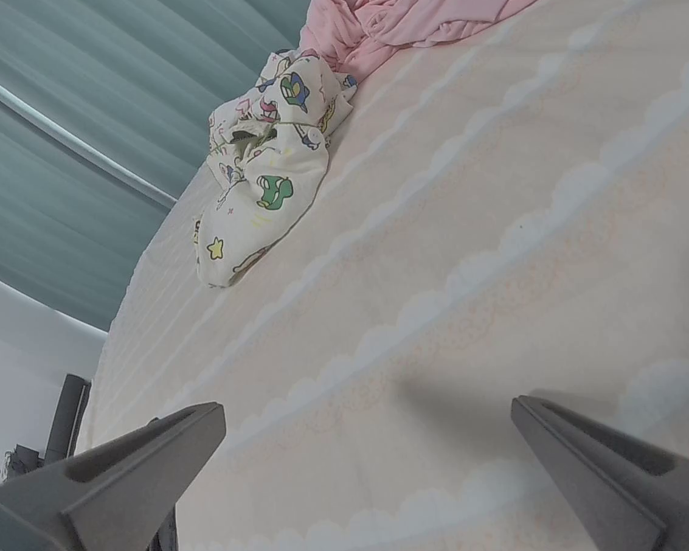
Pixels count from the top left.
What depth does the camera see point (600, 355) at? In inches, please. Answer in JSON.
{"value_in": 3.2}
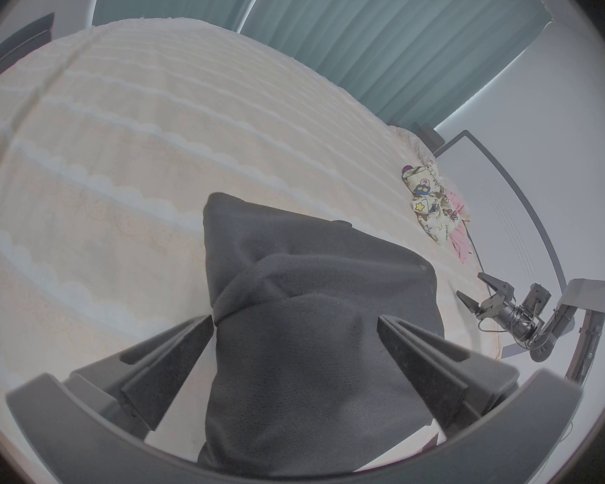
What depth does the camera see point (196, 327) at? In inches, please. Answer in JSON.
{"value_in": 2.9}
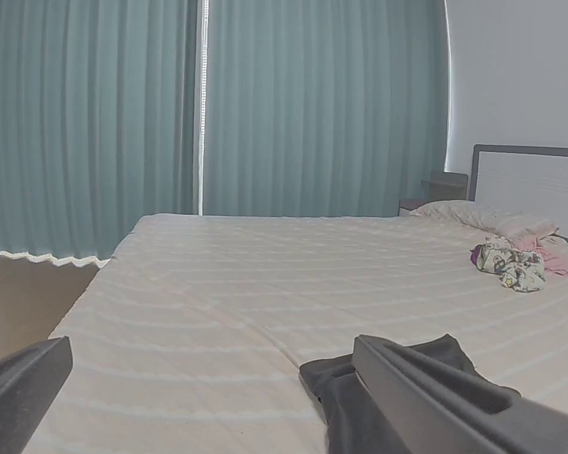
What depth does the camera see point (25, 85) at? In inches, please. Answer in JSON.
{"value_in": 53.1}
